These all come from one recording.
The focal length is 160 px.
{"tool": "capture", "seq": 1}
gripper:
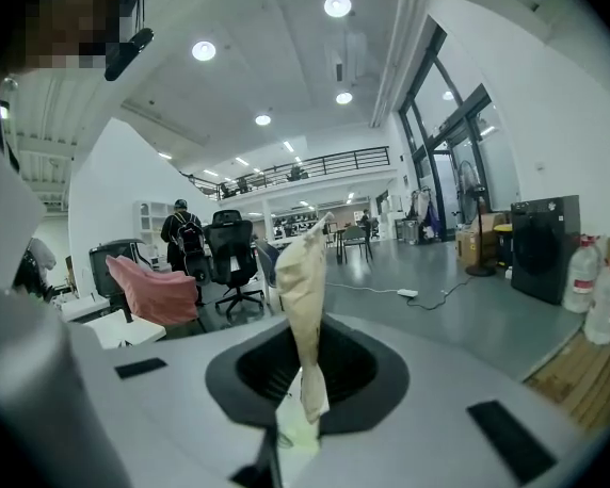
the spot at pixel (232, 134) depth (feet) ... 18.3
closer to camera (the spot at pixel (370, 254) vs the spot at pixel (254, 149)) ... spot at pixel (370, 254)
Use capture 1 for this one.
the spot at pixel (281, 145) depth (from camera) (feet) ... 20.9
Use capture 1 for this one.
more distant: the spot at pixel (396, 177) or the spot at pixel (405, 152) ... spot at pixel (396, 177)
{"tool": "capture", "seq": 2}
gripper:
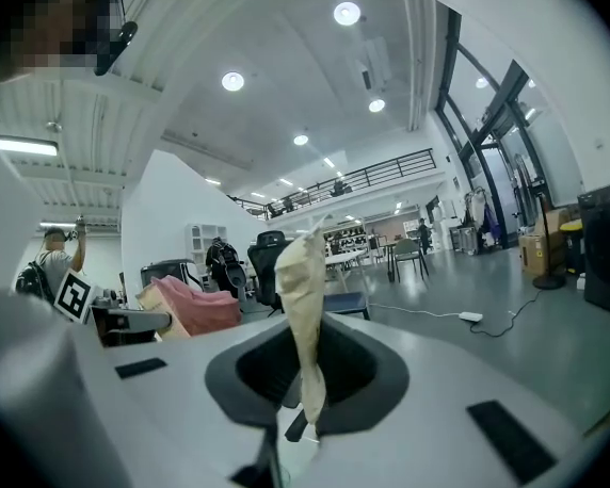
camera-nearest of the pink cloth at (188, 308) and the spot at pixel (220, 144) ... pink cloth at (188, 308)
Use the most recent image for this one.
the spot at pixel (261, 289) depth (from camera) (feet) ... 5.5
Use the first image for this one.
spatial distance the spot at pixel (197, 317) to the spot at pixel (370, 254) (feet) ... 9.9
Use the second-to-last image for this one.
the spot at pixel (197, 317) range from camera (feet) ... 4.0
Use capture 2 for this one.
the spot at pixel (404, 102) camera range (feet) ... 11.9
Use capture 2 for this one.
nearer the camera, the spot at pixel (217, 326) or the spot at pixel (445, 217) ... spot at pixel (217, 326)
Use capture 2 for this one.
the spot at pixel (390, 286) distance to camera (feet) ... 8.3
